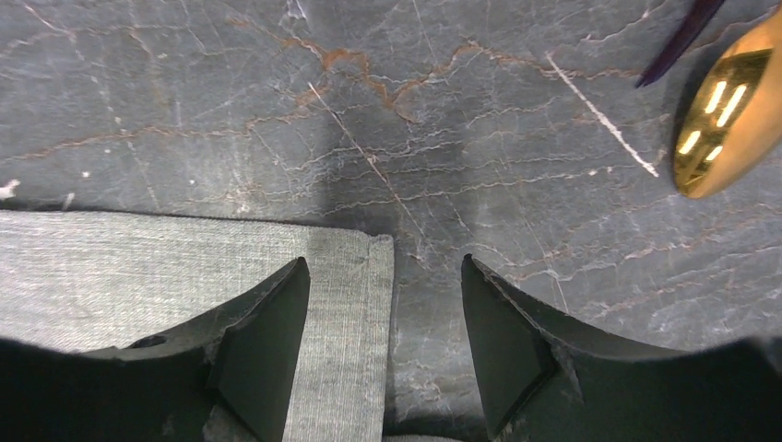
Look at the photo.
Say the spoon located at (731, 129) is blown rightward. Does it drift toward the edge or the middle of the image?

the edge

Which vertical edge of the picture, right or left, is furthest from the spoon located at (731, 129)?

left

